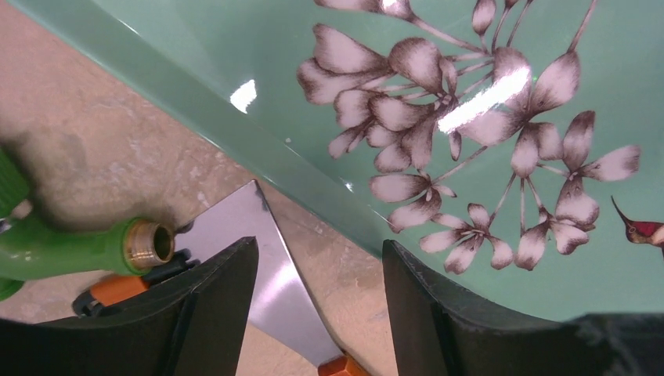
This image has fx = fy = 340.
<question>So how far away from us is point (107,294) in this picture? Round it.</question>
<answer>Maybe 18 centimeters.</answer>
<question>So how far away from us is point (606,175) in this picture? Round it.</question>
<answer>Maybe 15 centimeters.</answer>
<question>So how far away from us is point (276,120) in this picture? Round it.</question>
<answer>Maybe 14 centimeters.</answer>
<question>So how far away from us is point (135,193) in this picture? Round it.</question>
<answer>Maybe 16 centimeters.</answer>
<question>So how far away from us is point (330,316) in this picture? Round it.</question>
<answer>Maybe 20 centimeters.</answer>
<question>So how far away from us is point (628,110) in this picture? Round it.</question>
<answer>Maybe 14 centimeters.</answer>
